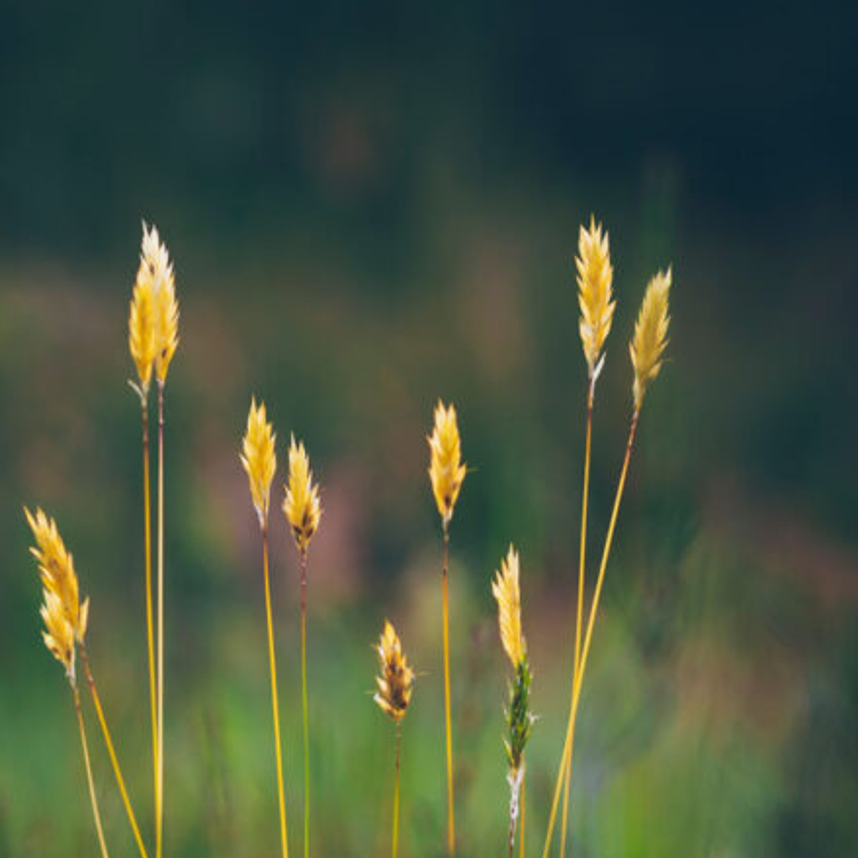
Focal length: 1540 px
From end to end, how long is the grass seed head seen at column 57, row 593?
about 4.2 centimetres

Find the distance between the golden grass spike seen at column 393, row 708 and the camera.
about 37.9 centimetres

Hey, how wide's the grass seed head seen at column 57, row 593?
about 0.9 centimetres

